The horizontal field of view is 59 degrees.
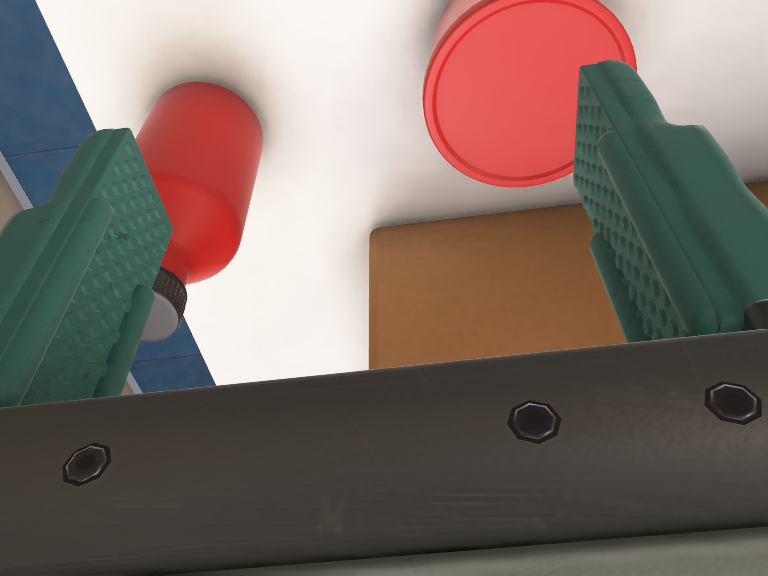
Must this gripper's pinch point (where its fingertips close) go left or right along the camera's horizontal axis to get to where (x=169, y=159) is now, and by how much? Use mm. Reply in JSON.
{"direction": "left", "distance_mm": 108}

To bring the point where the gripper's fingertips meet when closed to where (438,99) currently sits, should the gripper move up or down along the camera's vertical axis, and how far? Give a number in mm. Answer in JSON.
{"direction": "up", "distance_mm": 72}

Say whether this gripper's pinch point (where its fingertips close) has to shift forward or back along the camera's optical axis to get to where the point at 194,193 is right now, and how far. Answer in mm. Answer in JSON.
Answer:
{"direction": "forward", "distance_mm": 199}

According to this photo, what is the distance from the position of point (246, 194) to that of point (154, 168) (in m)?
0.06

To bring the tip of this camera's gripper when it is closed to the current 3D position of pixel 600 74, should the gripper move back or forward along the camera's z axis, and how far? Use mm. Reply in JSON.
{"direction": "back", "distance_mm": 18}

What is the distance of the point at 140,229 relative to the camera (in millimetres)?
144

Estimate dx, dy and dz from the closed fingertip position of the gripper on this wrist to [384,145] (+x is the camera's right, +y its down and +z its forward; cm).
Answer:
(0.6, -6.9, 31.5)

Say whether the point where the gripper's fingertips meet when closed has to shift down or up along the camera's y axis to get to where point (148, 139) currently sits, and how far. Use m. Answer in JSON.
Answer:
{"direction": "up", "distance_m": 0.053}

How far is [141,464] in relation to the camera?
65mm

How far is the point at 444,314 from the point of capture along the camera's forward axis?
42.7 centimetres

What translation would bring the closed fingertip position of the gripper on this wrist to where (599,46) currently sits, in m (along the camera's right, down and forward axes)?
(0.117, -0.094, 0.196)

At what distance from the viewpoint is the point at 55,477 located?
65 mm

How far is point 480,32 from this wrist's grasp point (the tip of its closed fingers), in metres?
0.22

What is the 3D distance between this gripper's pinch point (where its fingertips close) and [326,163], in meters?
0.33

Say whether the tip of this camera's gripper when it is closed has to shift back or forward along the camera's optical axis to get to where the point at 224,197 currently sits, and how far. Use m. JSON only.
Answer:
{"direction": "forward", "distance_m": 0.212}

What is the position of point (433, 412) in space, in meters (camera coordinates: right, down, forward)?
(0.005, 0.012, 0.064)

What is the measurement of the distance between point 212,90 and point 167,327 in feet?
0.56

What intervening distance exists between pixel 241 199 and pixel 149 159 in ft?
0.17

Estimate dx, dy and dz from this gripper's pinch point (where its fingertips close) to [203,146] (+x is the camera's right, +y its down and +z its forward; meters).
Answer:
(-0.095, -0.049, 0.225)

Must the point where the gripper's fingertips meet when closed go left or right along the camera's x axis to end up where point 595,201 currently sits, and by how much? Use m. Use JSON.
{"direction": "right", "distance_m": 0.048}
